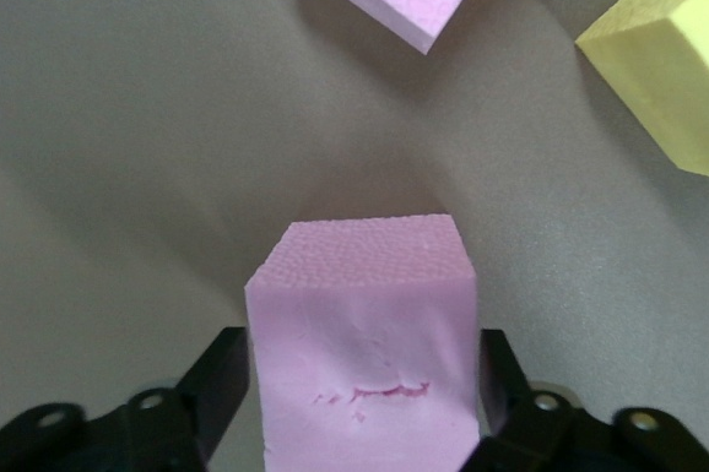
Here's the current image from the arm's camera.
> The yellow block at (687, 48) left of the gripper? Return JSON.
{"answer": false}
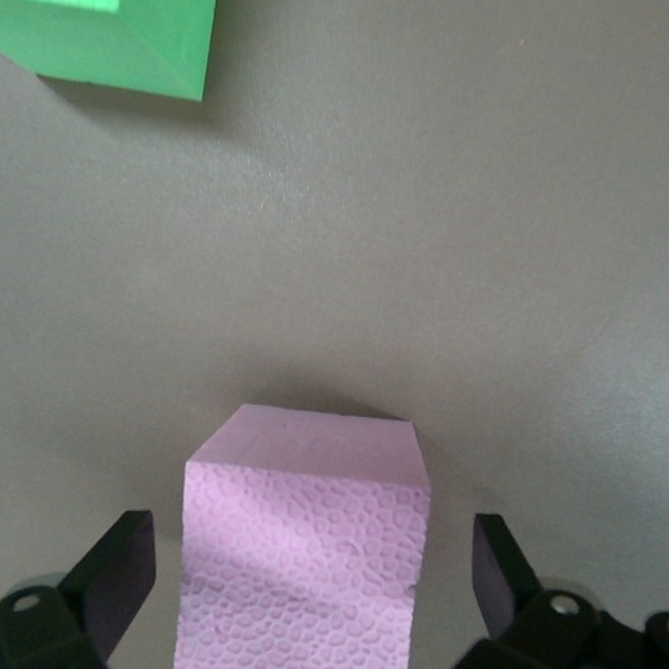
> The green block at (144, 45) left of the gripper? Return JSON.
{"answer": true}
